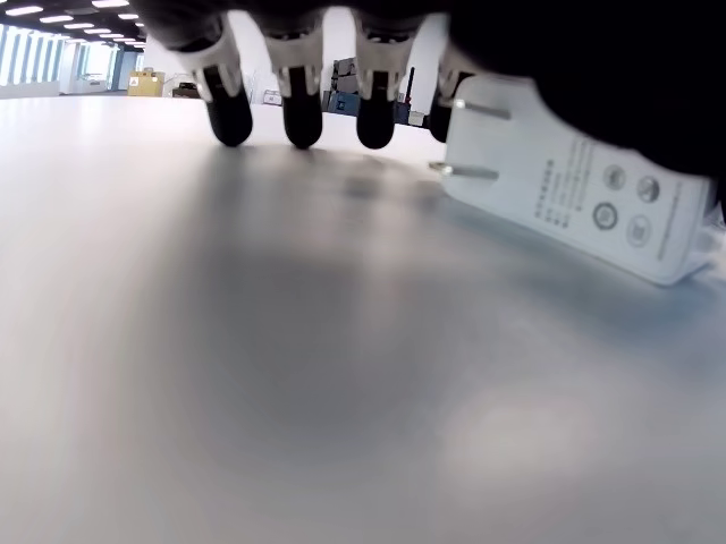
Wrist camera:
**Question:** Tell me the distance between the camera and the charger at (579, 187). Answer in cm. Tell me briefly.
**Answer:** 8.5 cm, roughly.

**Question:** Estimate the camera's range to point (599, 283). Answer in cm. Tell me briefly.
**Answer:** 7.0 cm.

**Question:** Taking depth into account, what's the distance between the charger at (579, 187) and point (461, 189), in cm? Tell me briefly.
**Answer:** Just about 2.9 cm.

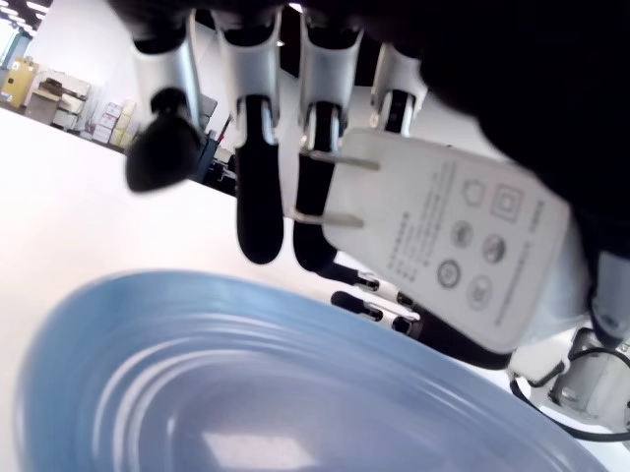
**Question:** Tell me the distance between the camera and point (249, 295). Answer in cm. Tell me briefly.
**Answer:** 14.3 cm, roughly.

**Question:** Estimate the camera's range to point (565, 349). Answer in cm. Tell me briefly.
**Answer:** 15.2 cm.

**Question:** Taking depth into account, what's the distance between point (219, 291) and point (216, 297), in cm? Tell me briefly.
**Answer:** Just about 0.2 cm.

